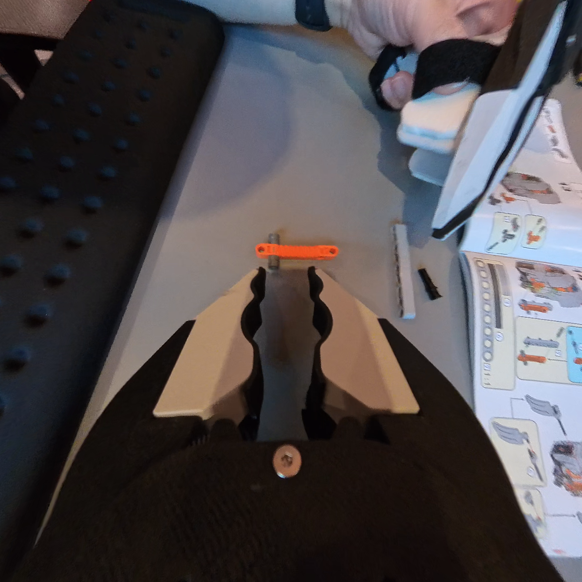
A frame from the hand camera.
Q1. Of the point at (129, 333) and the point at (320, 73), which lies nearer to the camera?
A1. point at (129, 333)

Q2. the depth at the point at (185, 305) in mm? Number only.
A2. 153

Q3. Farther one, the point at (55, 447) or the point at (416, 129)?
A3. point at (416, 129)

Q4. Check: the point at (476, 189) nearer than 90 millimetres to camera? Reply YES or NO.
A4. NO

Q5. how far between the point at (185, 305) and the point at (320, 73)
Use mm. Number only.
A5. 233

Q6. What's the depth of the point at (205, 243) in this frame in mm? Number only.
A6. 165

